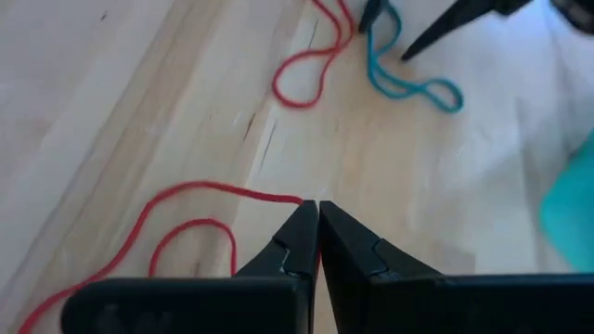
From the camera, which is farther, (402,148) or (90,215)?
(402,148)

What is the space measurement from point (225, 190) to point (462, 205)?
0.138m

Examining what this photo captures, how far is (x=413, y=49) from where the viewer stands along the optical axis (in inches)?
7.82

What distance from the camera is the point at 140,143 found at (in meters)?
0.139

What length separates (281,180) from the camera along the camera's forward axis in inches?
5.99

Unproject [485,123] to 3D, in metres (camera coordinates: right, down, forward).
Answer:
(0.134, -0.029, 0.212)

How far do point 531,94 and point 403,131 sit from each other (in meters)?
0.138

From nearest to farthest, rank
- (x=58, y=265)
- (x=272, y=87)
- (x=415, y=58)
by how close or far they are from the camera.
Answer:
(x=58, y=265) → (x=272, y=87) → (x=415, y=58)

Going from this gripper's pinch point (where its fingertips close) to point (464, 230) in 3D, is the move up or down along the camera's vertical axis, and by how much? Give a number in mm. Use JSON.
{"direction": "down", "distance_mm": 19}

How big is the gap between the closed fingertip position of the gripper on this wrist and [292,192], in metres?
0.044

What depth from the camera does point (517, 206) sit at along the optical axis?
191 millimetres

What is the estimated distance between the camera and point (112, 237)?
4.78 inches

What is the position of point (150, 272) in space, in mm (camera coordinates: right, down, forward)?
(-58, 43, 121)

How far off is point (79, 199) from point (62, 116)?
40 millimetres

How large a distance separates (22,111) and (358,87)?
17.1cm

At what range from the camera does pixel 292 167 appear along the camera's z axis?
0.156 m

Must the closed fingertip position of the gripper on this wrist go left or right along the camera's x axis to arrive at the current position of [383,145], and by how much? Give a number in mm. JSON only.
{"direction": "right", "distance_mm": 42}

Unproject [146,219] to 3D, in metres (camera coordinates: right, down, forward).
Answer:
(-0.063, 0.023, 0.128)

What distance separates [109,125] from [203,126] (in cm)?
4.1

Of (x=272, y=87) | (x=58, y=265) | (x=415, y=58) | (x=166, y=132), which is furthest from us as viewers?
(x=415, y=58)

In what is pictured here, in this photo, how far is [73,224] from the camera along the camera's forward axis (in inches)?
4.70

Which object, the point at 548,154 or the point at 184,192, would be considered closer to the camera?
the point at 184,192

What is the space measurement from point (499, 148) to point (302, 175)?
14.7 centimetres

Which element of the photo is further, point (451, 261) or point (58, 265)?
point (451, 261)

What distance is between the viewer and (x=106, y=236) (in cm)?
12.1

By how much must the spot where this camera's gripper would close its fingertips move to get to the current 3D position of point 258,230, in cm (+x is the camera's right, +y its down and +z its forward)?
(-2.7, 1.2, 3.0)

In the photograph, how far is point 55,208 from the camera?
12.0 centimetres
